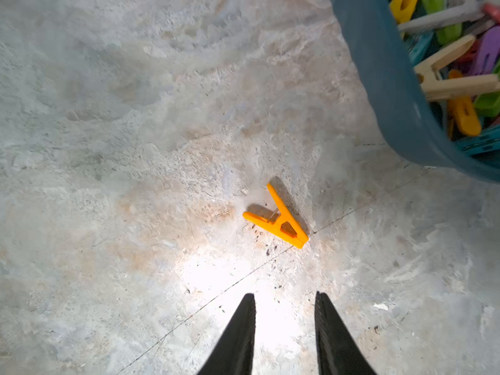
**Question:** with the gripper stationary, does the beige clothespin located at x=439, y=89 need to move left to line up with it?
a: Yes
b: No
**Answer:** a: Yes

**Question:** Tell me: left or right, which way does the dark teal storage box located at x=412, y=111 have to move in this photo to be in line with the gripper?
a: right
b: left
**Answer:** b: left

